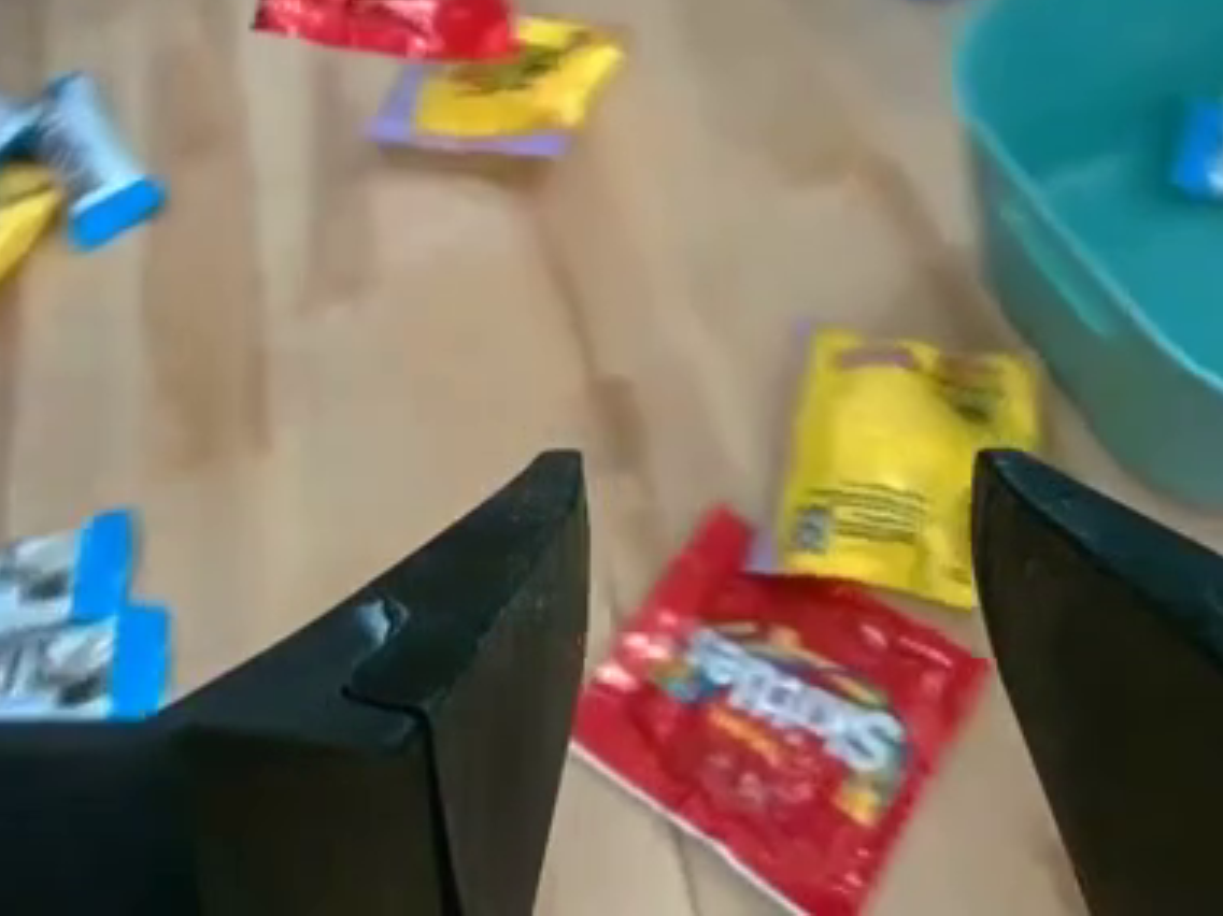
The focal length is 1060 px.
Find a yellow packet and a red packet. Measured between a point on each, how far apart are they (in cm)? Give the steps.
Yellow packet: pixel (892, 466), depth ≈ 27.2 cm
Red packet: pixel (772, 704), depth ≈ 25.5 cm
Difference in the image plane ≈ 6.4 cm
Depth difference = 27.2 - 25.5 = 1.7 cm
Total distance = sqrt(difference in the image plane^2 + depth difference^2) = sqrt(6.4^2 + 1.7^2) = 6.6 cm
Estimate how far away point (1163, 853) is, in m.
0.073
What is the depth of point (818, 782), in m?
0.245
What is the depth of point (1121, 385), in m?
0.247
